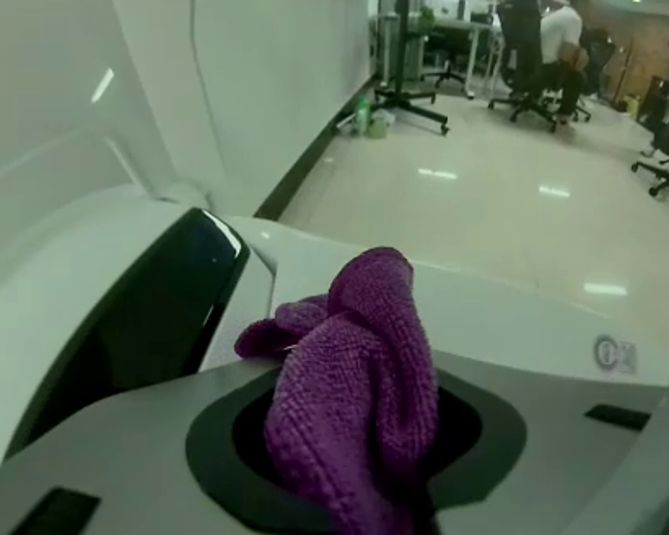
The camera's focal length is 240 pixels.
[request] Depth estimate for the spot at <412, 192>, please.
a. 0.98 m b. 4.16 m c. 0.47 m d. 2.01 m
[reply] a. 0.98 m
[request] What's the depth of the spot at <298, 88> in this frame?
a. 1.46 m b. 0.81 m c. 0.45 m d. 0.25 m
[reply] b. 0.81 m
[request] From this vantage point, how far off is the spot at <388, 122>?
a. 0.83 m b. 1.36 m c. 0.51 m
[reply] b. 1.36 m
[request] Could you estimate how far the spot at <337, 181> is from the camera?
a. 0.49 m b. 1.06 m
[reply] b. 1.06 m
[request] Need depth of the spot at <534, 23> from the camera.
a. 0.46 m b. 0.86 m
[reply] b. 0.86 m
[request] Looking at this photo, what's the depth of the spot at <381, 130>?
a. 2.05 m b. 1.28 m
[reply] b. 1.28 m
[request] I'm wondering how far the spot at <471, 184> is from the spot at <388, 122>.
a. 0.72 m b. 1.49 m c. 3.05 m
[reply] a. 0.72 m
